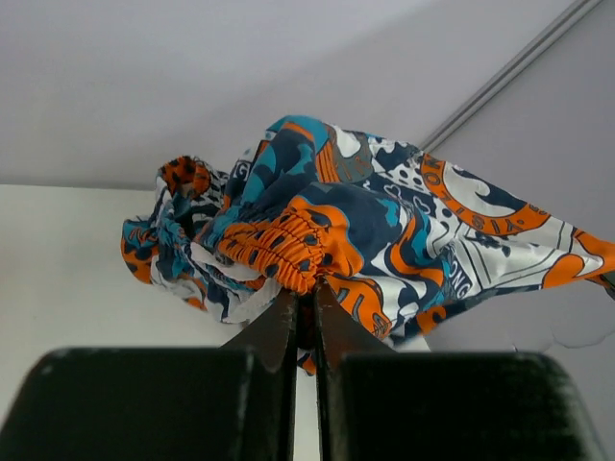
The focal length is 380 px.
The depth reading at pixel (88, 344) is 51.2 centimeters.
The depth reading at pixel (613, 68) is 67.9 centimeters.
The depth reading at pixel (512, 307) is 81.9 centimeters.
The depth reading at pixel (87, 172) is 62.4 centimeters.
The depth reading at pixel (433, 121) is 89.1 centimeters.
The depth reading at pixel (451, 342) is 92.3 centimeters.
